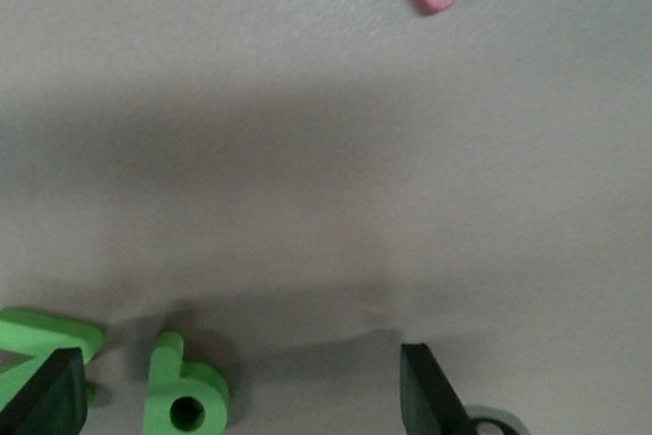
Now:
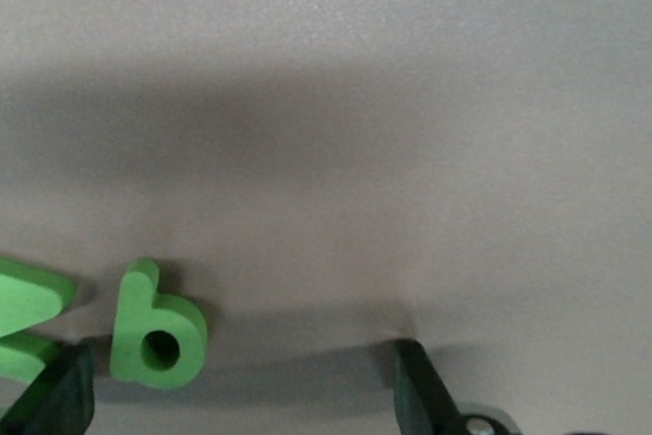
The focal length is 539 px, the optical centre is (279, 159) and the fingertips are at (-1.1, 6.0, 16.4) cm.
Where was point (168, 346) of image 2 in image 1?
[194, 409]
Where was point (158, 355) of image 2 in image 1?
[186, 417]
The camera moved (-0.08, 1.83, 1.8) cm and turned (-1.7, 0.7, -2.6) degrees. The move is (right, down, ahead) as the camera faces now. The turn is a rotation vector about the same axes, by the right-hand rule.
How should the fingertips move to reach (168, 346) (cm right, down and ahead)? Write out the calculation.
In image 1: (194, 409)
Lens distortion: small
Without the rotation = (194, 409) rotated by (1.7, -0.7, 2.6) degrees = (178, 386)
Shift in y = 386 - 346 = 40 px
Pixels from centre = 386 - 159 = 227 px
Depth = (focal length × move down - pixels from centre × move ahead) / shift = (539 × 1.83 - 227 × 1.8) / 40 = (986.37 - 408.6) / 40 = 577.77 / 40 = 14.4 cm
Right of the camera = (x - centre x) × depth / focal length = (168 - 279) × 14.4 / 539 = -3.0 cm
Down from the camera = (y - centre y) × depth / focal length = (346 - 159) × 14.4 / 539 = 5.0 cm
From the fingertips = (right, down, depth) - fingertips = (-3.0, 5.0, 14.4) - (-1.1, 6.0, 16.4) = (-1.9, -1.0, -2.0) cm
Between the fingers? maybe
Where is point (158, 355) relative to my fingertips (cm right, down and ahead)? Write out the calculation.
In image 1: (186, 417)
Lens distortion: small
Without the rotation = (186, 417) rotated by (1.7, -0.7, 2.6) degrees = (169, 394)
Shift in y = 394 - 355 = 39 px
Pixels from centre = 394 - 159 = 235 px
Depth = (focal length × move down - pixels from centre × move ahead) / shift = (539 × 1.83 - 235 × 1.8) / 39 = (986.37 - 423) / 39 = 563.37 / 39 = 14.4 cm
Right of the camera = (x - centre x) × depth / focal length = (158 - 279) × 14.4 / 539 = -3.2 cm
Down from the camera = (y - centre y) × depth / focal length = (355 - 159) × 14.4 / 539 = 5.2 cm
From the fingertips = (right, down, depth) - fingertips = (-3.2, 5.2, 14.4) - (-1.1, 6.0, 16.4) = (-2.1, -0.8, -2.0) cm
Between the fingers? maybe
